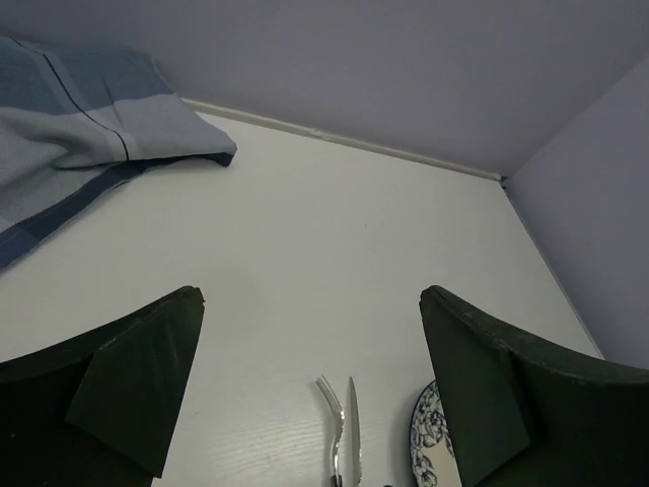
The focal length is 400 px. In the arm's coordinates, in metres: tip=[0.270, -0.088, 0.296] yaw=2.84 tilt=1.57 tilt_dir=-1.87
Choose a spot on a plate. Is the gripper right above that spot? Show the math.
Plate: pixel (433, 464)
Spot straight below the gripper: (183, 453)
Offset right in the picture ~ 0.277 m
Offset up in the picture ~ 0.011 m, after correcting for the viewing angle (in raw pixels, the point is below the landing spot)
Picture right, in the arm's axes = (cos(yaw), sin(yaw)) = (cos(2.84), sin(2.84)) = (-0.955, 0.297)
Picture up, in the arm's axes = (-sin(yaw), cos(yaw)) = (-0.297, -0.955)
Move = offset right * picture right + offset up * picture up = 0.277 * (-0.955, 0.297) + 0.011 * (-0.297, -0.955) = (-0.268, 0.072) m
Goal = tip + move = (0.270, -0.088) + (-0.268, 0.072) = (0.002, -0.016) m
Length of the move = sqrt((-0.268)**2 + 0.072**2) = 0.278 m
Lined up (within 0.02 m)? 0.278 >= 0.02, so no
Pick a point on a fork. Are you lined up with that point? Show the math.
Fork: pixel (322, 385)
Spot straight below the gripper: (183, 453)
Offset right in the picture ~ 0.137 m
Offset up in the picture ~ 0.082 m
Picture right, in the arm's axes = (cos(yaw), sin(yaw)) = (cos(2.84), sin(2.84)) = (-0.955, 0.297)
Picture up, in the arm's axes = (-sin(yaw), cos(yaw)) = (-0.297, -0.955)
Move = offset right * picture right + offset up * picture up = 0.137 * (-0.955, 0.297) + 0.082 * (-0.297, -0.955) = (-0.155, -0.038) m
Goal = tip + move = (0.270, -0.088) + (-0.155, -0.038) = (0.115, -0.126) m
Length of the move = sqrt((-0.155)**2 + (-0.038)**2) = 0.160 m
Lined up (within 0.02 m)? 0.160 >= 0.02, so no
